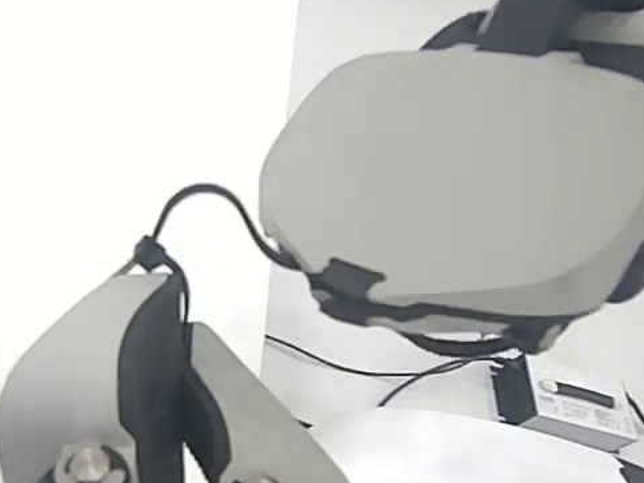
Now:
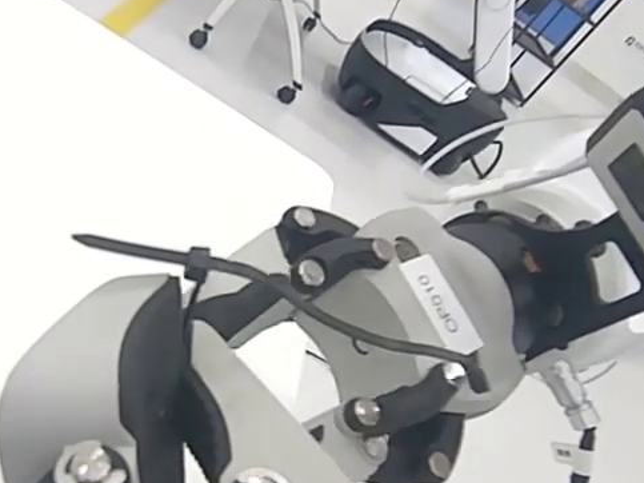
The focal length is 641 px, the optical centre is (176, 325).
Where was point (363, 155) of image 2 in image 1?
out of view
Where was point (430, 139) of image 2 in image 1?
out of view
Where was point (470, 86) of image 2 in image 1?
out of view
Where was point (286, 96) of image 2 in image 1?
out of view
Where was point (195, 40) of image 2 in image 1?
out of view
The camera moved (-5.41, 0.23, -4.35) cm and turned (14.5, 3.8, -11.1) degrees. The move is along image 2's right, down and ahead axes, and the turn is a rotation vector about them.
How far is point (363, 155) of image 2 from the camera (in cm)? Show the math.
Same point in image 1: out of view, so can't triangulate
Depth ≈ 261.1 cm
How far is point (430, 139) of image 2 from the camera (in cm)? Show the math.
Same point in image 1: out of view, so can't triangulate
Depth ≈ 275.4 cm
